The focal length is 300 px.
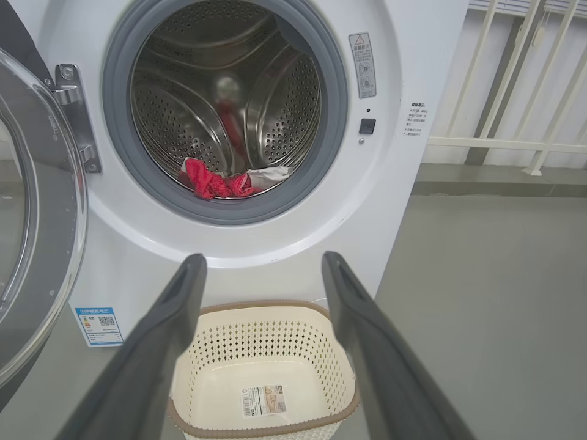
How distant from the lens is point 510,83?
1.464 m

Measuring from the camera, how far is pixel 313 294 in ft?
1.977

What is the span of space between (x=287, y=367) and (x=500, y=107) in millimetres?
1605

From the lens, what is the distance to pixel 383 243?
1.866 feet

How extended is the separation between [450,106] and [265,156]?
118.6cm

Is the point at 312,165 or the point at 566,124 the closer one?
the point at 312,165

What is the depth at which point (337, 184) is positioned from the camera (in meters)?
0.512

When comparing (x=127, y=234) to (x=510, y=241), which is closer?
(x=127, y=234)

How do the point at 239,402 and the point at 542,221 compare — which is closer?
the point at 239,402

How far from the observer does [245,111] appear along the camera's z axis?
0.766 m

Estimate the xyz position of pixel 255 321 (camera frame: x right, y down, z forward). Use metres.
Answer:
(-0.077, 0.208, 0.587)

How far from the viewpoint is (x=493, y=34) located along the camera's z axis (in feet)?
4.572

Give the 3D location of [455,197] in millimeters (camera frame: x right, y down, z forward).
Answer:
(801, -111, 1555)

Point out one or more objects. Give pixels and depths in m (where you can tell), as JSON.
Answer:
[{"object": "grey rubber ring", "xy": [233, 216]}, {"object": "basket", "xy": [263, 307], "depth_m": 0.576}]

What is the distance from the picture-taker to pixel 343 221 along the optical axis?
526 millimetres

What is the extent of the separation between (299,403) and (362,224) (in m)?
0.360

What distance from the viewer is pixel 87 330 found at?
1.788 ft

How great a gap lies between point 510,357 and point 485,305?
17.8 centimetres
